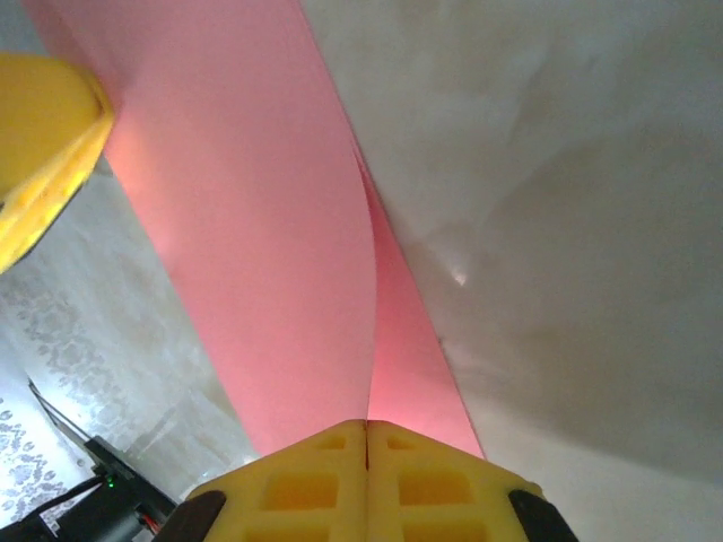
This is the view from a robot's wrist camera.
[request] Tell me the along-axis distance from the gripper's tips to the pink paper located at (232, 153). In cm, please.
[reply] about 4.2 centimeters
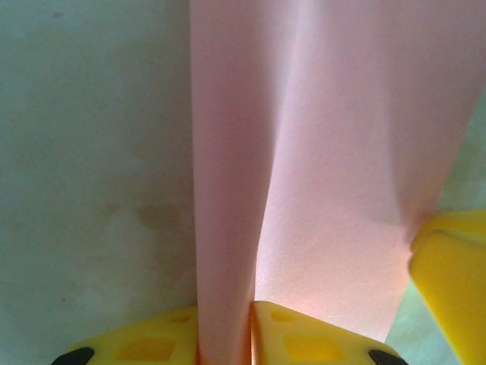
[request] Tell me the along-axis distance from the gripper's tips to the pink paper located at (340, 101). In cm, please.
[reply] about 1.6 centimeters
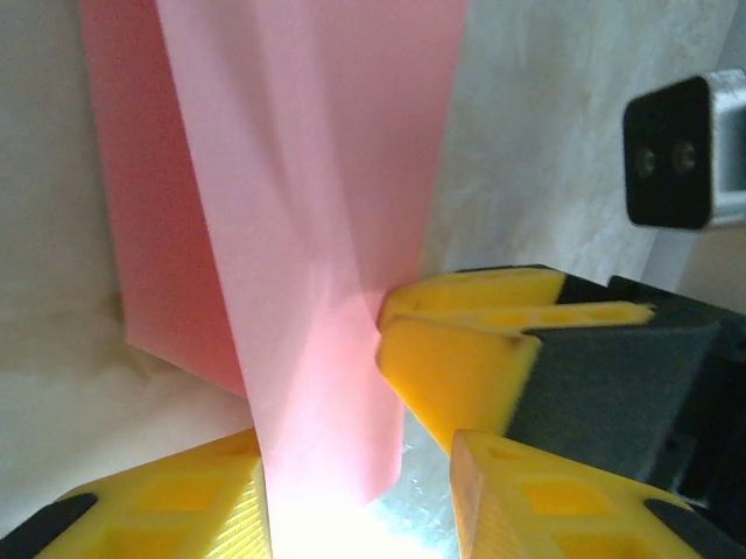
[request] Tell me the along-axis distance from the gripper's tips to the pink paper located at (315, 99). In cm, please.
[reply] about 4.1 centimeters
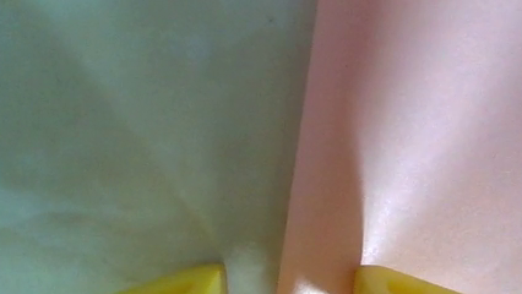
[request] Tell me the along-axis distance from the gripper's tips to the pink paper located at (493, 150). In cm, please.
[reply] about 1.2 centimeters
